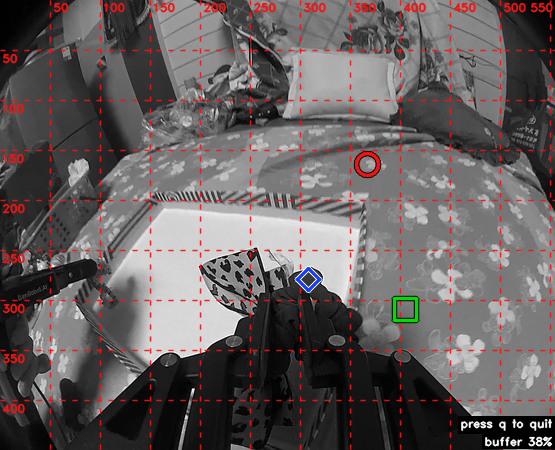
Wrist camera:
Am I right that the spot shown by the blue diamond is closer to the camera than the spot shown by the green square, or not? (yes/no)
Yes.
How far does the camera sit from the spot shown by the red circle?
32.5 centimetres.
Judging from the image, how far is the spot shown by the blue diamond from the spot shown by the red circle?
28.4 centimetres.
